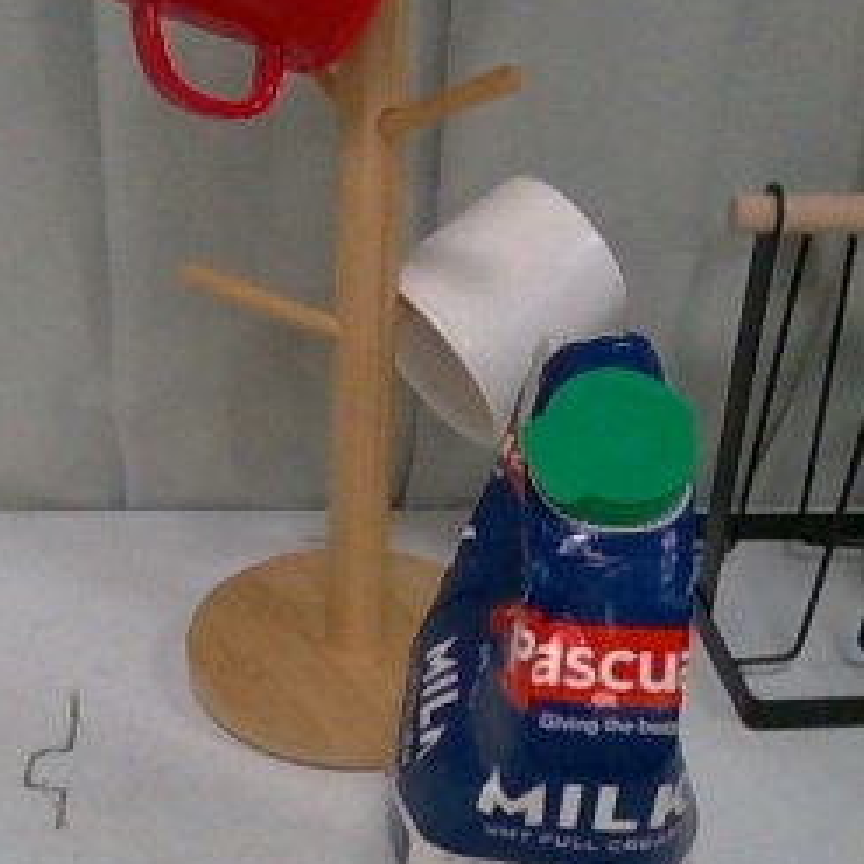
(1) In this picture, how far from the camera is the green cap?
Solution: 26.1 centimetres from the camera.
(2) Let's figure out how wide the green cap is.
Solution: It's about 3.2 centimetres across.
